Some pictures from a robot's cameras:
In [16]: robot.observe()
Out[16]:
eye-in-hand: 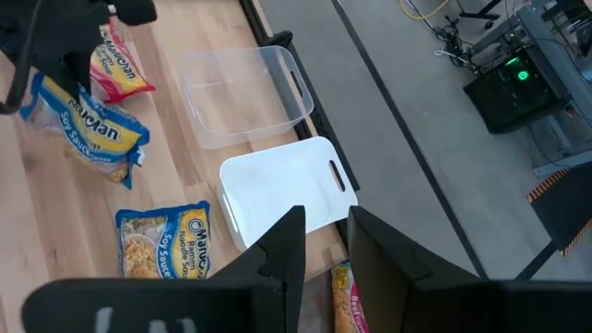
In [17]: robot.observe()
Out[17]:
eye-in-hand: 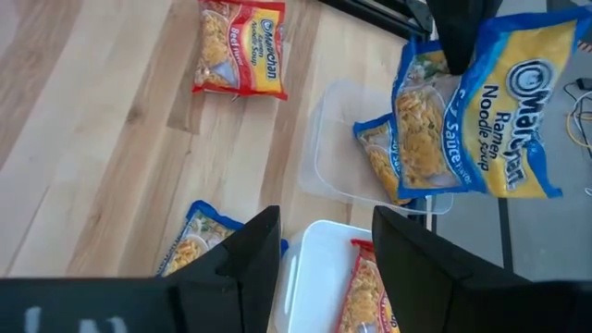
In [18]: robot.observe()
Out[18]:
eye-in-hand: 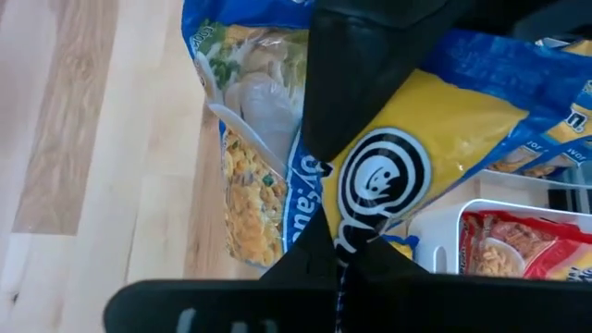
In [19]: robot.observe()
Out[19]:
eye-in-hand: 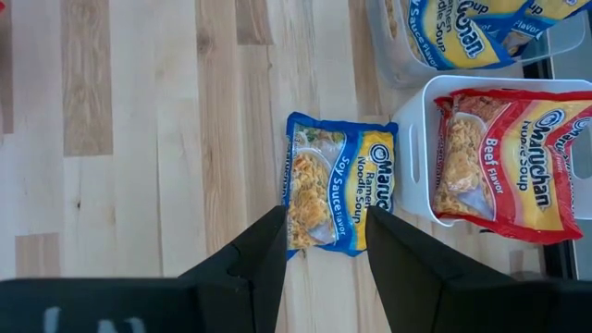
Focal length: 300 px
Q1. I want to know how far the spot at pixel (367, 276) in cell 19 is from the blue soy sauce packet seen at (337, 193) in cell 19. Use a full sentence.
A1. Between the spot at pixel (367, 276) in cell 19 and the blue soy sauce packet seen at (337, 193) in cell 19, the distance is 0.11m.

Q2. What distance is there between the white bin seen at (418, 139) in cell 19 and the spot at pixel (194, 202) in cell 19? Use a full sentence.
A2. The white bin seen at (418, 139) in cell 19 and the spot at pixel (194, 202) in cell 19 are 0.23m apart.

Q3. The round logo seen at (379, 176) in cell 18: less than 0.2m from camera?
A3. Yes.

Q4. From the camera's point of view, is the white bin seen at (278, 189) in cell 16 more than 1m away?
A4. No.

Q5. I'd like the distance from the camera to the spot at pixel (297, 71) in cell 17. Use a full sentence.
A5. The photo places the spot at pixel (297, 71) in cell 17 at a depth of 0.45m.

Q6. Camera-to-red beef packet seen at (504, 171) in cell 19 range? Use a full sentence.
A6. The camera is separated from the red beef packet seen at (504, 171) in cell 19 by 0.27m.

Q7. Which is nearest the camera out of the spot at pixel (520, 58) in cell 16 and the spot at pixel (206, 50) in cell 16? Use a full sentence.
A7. Comparing the spot at pixel (520, 58) in cell 16 with the spot at pixel (206, 50) in cell 16, the nearer to the camera is the spot at pixel (206, 50) in cell 16.

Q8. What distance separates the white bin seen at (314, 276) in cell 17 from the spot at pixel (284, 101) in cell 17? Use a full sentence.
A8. The 3D distance between the white bin seen at (314, 276) in cell 17 and the spot at pixel (284, 101) in cell 17 comes to 0.24m.

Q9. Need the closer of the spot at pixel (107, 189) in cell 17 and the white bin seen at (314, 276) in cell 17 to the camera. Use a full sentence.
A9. Of the white bin seen at (314, 276) in cell 17 and the spot at pixel (107, 189) in cell 17, the one nearer the lens is the spot at pixel (107, 189) in cell 17.

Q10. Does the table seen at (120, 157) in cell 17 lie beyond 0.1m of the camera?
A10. Yes.

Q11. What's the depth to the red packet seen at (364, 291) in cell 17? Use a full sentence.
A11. Measured from the camera, the red packet seen at (364, 291) in cell 17 is 0.36m away.

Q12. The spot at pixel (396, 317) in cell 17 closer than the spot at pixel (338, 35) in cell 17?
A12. Yes.

